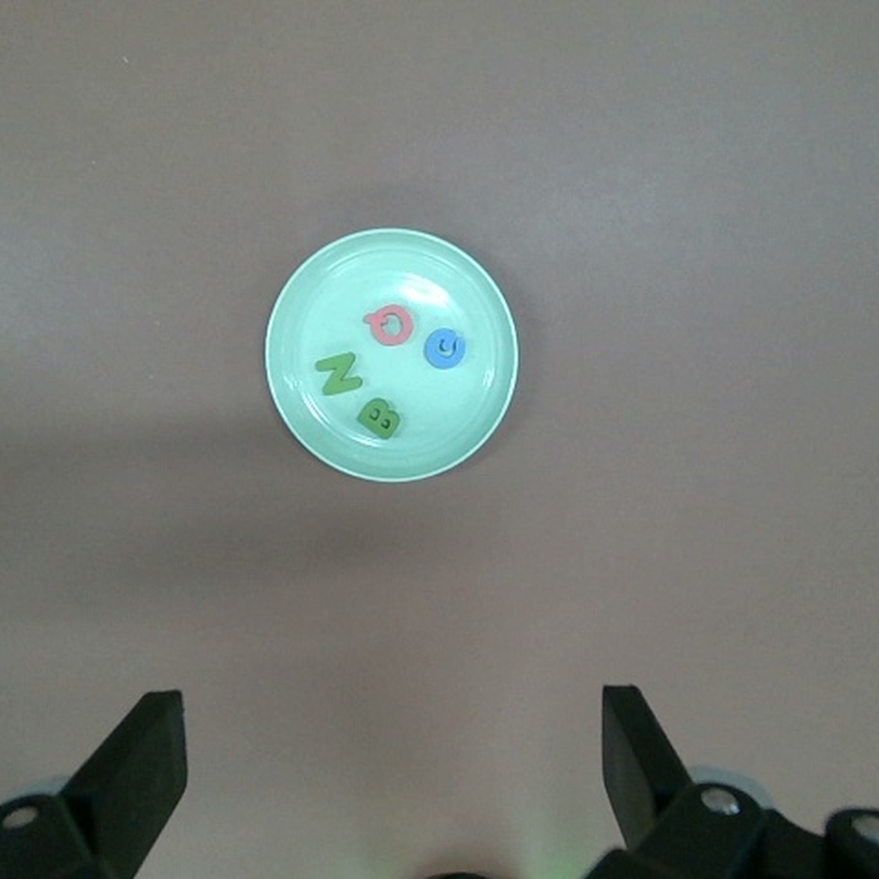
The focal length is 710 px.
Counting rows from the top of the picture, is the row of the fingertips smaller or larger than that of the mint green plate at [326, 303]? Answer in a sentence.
The row number is larger for the fingertips.

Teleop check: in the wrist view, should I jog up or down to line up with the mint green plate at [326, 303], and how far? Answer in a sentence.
Shift 0.124 meters up to line up.

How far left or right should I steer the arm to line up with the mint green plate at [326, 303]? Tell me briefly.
Best guess: 0.076 meters left.

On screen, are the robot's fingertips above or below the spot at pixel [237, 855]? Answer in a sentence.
The robot's fingertips appear above the spot at pixel [237, 855] in the photo.

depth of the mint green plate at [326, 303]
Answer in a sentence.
Its depth is about 0.568 meters.

